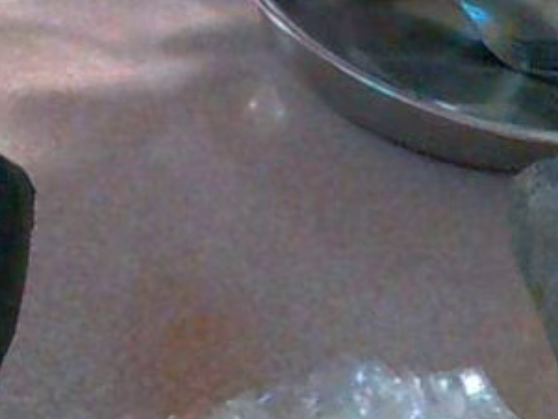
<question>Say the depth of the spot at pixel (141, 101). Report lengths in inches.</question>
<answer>Roughly 9 inches.</answer>
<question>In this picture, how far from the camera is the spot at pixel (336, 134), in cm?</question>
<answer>Its depth is about 23 centimetres.</answer>
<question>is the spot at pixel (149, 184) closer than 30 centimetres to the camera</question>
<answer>yep</answer>
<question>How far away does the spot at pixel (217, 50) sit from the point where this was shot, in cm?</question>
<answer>25 centimetres from the camera.</answer>
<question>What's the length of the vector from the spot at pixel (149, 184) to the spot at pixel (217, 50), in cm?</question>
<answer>Straight line: 7 centimetres.</answer>
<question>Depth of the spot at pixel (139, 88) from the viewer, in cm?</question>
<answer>It's about 23 centimetres away.</answer>
